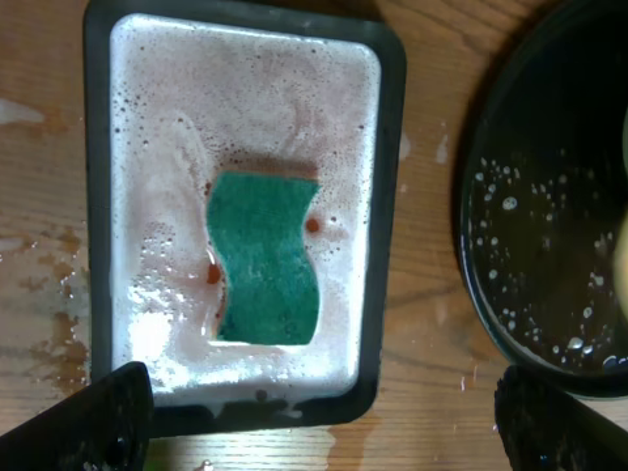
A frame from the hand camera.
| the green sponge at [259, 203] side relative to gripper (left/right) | left |
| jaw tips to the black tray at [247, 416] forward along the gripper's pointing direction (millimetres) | 142 |
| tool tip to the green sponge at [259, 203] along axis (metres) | 0.182 |
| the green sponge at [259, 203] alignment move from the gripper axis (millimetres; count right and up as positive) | (-42, -28) |
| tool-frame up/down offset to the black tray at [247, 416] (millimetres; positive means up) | -174 |
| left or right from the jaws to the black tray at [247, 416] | left |
